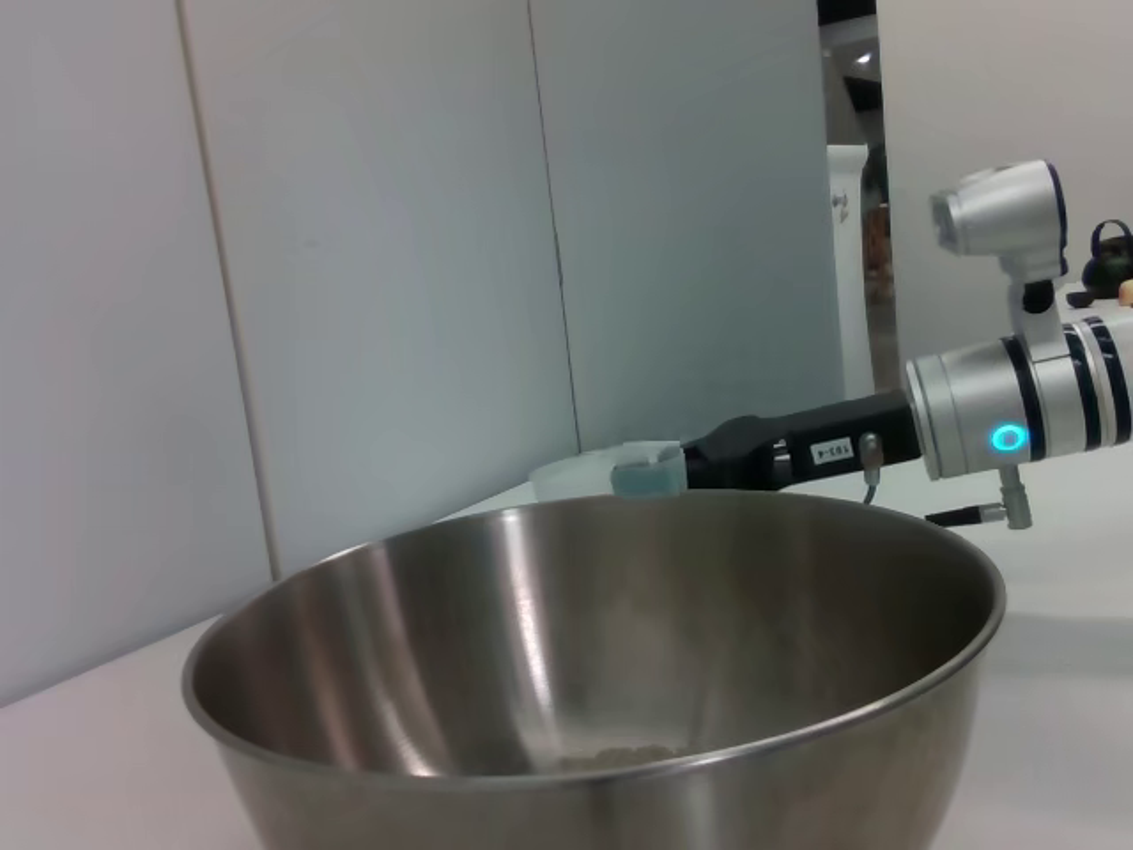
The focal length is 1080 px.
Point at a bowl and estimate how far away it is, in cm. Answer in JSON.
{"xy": [585, 675], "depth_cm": 39.9}
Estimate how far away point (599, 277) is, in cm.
100.2
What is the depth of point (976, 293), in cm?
261.7
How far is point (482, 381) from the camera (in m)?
0.867
